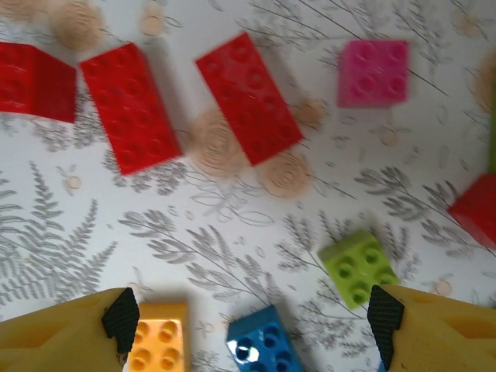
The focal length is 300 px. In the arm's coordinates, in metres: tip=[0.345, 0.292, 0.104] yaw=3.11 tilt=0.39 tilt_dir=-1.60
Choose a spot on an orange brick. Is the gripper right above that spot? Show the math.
Orange brick: pixel (158, 345)
Where the gripper would land: (252, 238)
Offset right in the picture ≈ -0.053 m
Offset up in the picture ≈ -0.055 m
Picture right, in the arm's axes = (cos(yaw), sin(yaw)) = (cos(3.11), sin(3.11)) = (-1.000, 0.032)
Picture up, in the arm's axes = (-sin(yaw), cos(yaw)) = (-0.032, -1.000)
Move = offset right * picture right + offset up * picture up = -0.053 * (-1.000, 0.032) + (-0.055) * (-0.032, -1.000) = (0.055, 0.053) m
New position = tip + move = (0.345, 0.292) + (0.055, 0.053) = (0.400, 0.345) m
Distance to move = sqrt(0.055^2 + 0.053^2) = 0.076 m
Lined up (within 0.02 m)? 0.076 >= 0.02, so no
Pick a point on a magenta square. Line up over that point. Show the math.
Magenta square: pixel (374, 72)
Where the gripper would land: (252, 238)
Offset right in the picture ≈ 0.063 m
Offset up in the picture ≈ 0.091 m
Picture right, in the arm's axes = (cos(yaw), sin(yaw)) = (cos(3.11), sin(3.11)) = (-1.000, 0.032)
Picture up, in the arm's axes = (-sin(yaw), cos(yaw)) = (-0.032, -1.000)
Move = offset right * picture right + offset up * picture up = 0.063 * (-1.000, 0.032) + 0.091 * (-0.032, -1.000) = (-0.066, -0.089) m
New position = tip + move = (0.345, 0.292) + (-0.066, -0.089) = (0.279, 0.203) m
Distance to move = sqrt((-0.066)^2 + (-0.089)^2) = 0.111 m
Lined up before moving (within 0.02 m)? 0.111 >= 0.02, so no
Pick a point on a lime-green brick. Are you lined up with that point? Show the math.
Lime-green brick: pixel (357, 267)
Where the gripper would land: (252, 238)
Offset right in the picture ≈ 0.056 m
Offset up in the picture ≈ -0.012 m
Picture right, in the arm's axes = (cos(yaw), sin(yaw)) = (cos(3.11), sin(3.11)) = (-1.000, 0.032)
Picture up, in the arm's axes = (-sin(yaw), cos(yaw)) = (-0.032, -1.000)
Move = offset right * picture right + offset up * picture up = 0.056 * (-1.000, 0.032) + (-0.012) * (-0.032, -1.000) = (-0.056, 0.014) m
New position = tip + move = (0.345, 0.292) + (-0.056, 0.014) = (0.289, 0.306) m
Distance to move = sqrt((-0.056)^2 + 0.014^2) = 0.058 m
Lined up (within 0.02 m)? 0.058 >= 0.02, so no
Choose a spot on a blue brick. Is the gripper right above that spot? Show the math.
Blue brick: pixel (259, 342)
Where the gripper would land: (252, 238)
Offset right in the picture ≈ 0.003 m
Offset up in the picture ≈ -0.054 m
Picture right, in the arm's axes = (cos(yaw), sin(yaw)) = (cos(3.11), sin(3.11)) = (-1.000, 0.032)
Picture up, in the arm's axes = (-sin(yaw), cos(yaw)) = (-0.032, -1.000)
Move = offset right * picture right + offset up * picture up = 0.003 * (-1.000, 0.032) + (-0.054) * (-0.032, -1.000) = (-0.001, 0.054) m
New position = tip + move = (0.345, 0.292) + (-0.001, 0.054) = (0.344, 0.346) m
Distance to move = sqrt((-0.001)^2 + 0.054^2) = 0.054 m
Lined up (within 0.02 m)? 0.054 >= 0.02, so no
